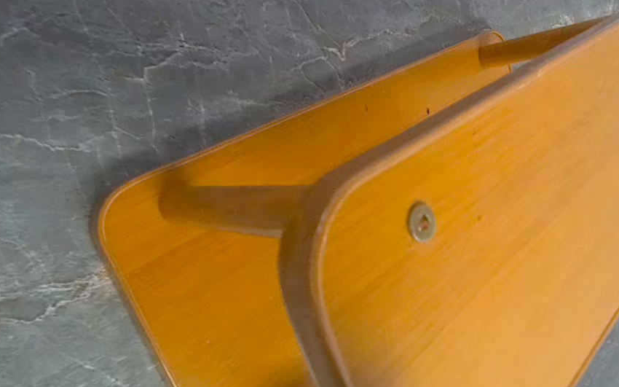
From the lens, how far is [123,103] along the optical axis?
21.1 cm

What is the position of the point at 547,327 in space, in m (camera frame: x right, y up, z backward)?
(0.070, -0.037, -0.132)

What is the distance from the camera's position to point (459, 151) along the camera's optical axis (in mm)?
108

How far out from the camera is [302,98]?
0.849 ft

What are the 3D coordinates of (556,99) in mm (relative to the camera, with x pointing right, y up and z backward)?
(71, 25, -133)

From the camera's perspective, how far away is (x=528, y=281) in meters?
0.126

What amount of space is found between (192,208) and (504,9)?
295 mm

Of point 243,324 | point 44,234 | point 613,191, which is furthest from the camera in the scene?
point 243,324

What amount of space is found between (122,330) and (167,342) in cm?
1.8

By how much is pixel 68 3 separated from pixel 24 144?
0.051 metres

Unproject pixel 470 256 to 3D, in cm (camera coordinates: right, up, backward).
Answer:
(3.8, -1.4, -11.1)

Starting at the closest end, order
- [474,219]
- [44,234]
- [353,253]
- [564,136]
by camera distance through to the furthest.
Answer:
[353,253], [474,219], [564,136], [44,234]

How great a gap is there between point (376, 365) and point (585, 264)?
9.3cm

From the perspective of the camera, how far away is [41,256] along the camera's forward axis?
19.4 cm

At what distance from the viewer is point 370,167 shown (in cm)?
9.3

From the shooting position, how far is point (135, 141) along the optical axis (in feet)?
0.700

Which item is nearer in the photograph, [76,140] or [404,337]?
[404,337]

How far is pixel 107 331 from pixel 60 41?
0.103 m

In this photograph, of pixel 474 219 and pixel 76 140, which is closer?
pixel 474 219

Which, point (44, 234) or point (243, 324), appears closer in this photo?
point (44, 234)

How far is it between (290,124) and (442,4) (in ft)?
0.494

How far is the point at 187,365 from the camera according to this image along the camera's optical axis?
214 mm

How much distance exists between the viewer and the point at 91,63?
0.204m
